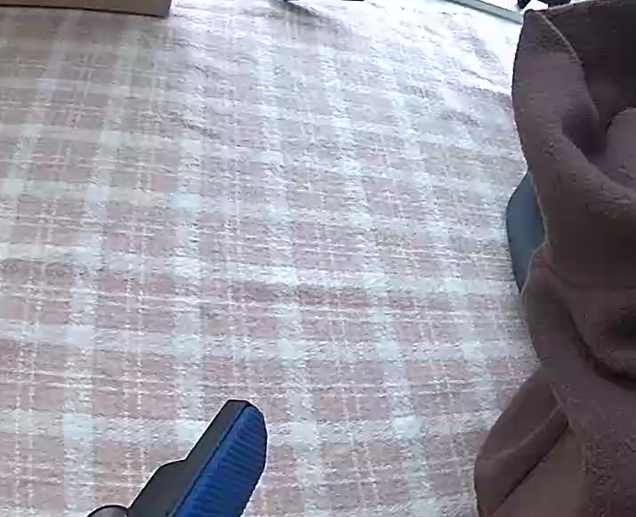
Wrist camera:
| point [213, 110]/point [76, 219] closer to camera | point [76, 219] |
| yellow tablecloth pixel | no yellow tablecloth in view |
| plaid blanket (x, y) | [106, 229] |
